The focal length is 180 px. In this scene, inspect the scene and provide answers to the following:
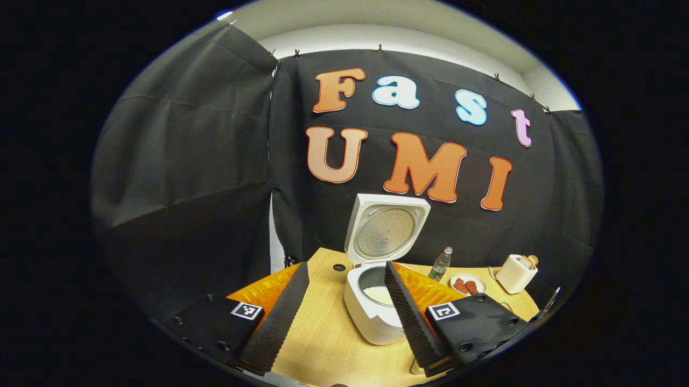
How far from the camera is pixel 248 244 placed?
0.81 m

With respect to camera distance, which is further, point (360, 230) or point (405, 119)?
point (405, 119)

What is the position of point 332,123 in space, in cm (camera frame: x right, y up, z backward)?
(-6.3, 41.6, -80.8)

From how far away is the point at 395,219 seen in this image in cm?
46.4

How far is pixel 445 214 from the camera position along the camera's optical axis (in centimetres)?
73.2

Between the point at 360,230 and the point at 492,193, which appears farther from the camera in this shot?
the point at 492,193

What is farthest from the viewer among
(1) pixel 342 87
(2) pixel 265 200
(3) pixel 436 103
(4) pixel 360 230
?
(2) pixel 265 200

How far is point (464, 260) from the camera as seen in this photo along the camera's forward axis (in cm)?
73.6

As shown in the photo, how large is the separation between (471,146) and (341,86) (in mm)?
757

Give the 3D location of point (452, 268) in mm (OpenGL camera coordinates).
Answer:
(575, -443, -708)

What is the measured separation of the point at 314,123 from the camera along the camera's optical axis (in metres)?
0.84

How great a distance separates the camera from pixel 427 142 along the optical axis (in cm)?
69.2

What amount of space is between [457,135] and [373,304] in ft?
2.77

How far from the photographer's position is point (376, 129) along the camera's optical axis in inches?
29.49

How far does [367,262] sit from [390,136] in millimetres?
617

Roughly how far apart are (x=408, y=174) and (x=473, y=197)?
370 mm

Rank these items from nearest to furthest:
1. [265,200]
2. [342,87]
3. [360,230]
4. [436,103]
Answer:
[360,230] → [436,103] → [342,87] → [265,200]

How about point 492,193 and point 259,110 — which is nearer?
point 492,193

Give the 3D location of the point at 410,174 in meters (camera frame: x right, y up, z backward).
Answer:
(0.299, 0.110, -0.743)

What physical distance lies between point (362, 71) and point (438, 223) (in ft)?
3.26

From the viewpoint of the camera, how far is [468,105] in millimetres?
591

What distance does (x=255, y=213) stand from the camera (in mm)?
867

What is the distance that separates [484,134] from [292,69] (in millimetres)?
1224
